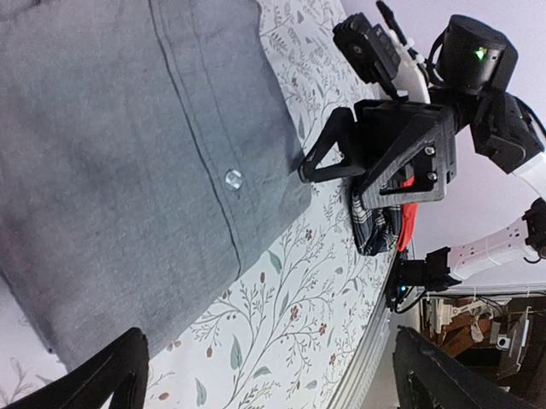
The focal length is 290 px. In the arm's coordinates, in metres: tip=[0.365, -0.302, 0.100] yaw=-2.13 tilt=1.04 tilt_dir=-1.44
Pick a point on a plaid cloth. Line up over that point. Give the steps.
Plaid cloth: at (376, 226)
Spot straight below the gripper: (147, 305)
Error right in the image ≈ 0.395 m
Error up in the image ≈ 0.060 m
Image right, in the arm's axes = (cos(yaw), sin(yaw)) = (cos(-2.13), sin(-2.13)) = (-0.531, -0.848)
Image up, in the arm's axes = (-sin(yaw), cos(yaw)) = (0.848, -0.531)
Move = error right × image right + error up × image up = 0.395 × (-0.531, -0.848) + 0.060 × (0.848, -0.531) = (-0.159, -0.367) m
Goal = tip + move = (0.365, -0.302) + (-0.159, -0.367) = (0.206, -0.669) m
Length of the move = √((-0.159)² + (-0.367)²) = 0.400 m
Lined up before the move (within 0.02 m)? 0.400 ≥ 0.02, so no
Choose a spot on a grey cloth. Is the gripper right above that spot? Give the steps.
Grey cloth: at (135, 101)
Spot straight below the gripper: (147, 305)
Error right in the image ≈ -0.021 m
Error up in the image ≈ 0.109 m
Image right, in the arm's axes = (cos(yaw), sin(yaw)) = (cos(-2.13), sin(-2.13)) = (-0.531, -0.848)
Image up, in the arm's axes = (-sin(yaw), cos(yaw)) = (0.848, -0.531)
Move = error right × image right + error up × image up = -0.021 × (-0.531, -0.848) + 0.109 × (0.848, -0.531) = (0.104, -0.040) m
Goal = tip + move = (0.365, -0.302) + (0.104, -0.040) = (0.469, -0.342) m
Length of the move = √(0.104² + (-0.040)²) = 0.111 m
Lined up (within 0.02 m)? 0.111 ≥ 0.02, so no
